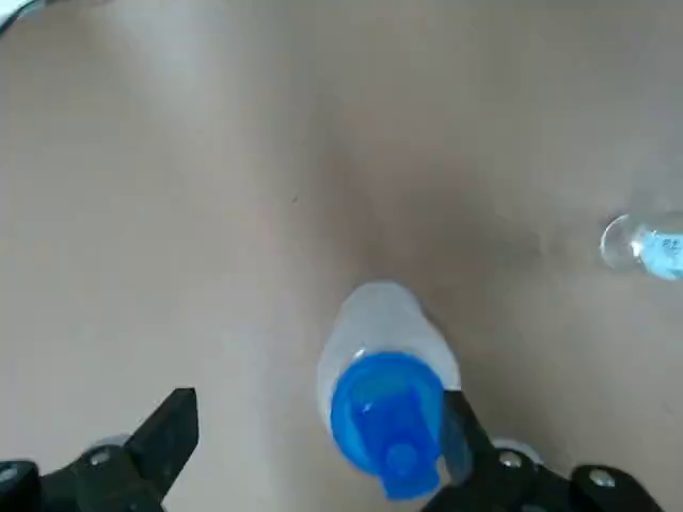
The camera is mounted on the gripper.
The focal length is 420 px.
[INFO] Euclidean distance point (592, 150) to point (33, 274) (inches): 24.8
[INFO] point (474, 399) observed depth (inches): 17.5
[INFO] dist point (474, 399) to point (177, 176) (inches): 16.0
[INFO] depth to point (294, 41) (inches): 17.3
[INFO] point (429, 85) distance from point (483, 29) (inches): 3.1
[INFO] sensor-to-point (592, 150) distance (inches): 16.7
